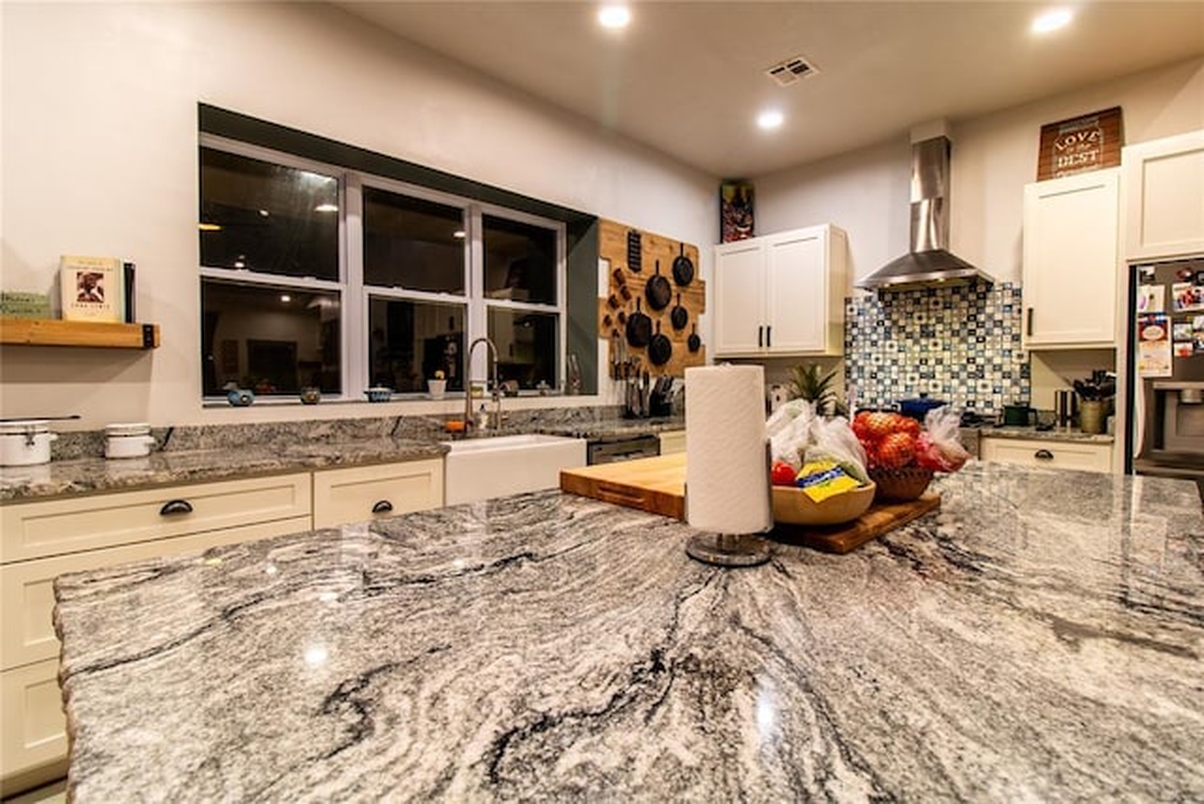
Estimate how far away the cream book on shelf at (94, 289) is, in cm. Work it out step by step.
Edges: (59, 290), (128, 290)
Real span ~ 23.0 cm
Span in the image = 128 - 59 = 69 px
Focal length ~ 570 px
Depth = focal length * real span / span in the image = 570 * 23.0 / 69 = 190.0 cm
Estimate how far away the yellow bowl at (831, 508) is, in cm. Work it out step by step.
Edges: (771, 506), (872, 503)
Real span ~ 16.7 cm
Span in the image = sqrt((872 - 771)**2 + (506 - 503)**2) = 101 px
Depth = focal length * real span / span in the image = 570 * 16.7 / 101 = 94.2 cm
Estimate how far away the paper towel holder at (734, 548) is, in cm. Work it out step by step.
Edges: (685, 548), (771, 552)
Real span ~ 13.4 cm
Span in the image = sqrt((771 - 685)**2 + (552 - 548)**2) = 86 px
Depth = focal length * real span / span in the image = 570 * 13.4 / 86 = 88.8 cm
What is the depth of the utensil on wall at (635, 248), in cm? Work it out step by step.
Edges: (634, 230), (634, 272)
Real span ~ 29.5 cm
Span in the image = 272 - 230 = 42 px
Depth = focal length * real span / span in the image = 570 * 29.5 / 42 = 400.4 cm
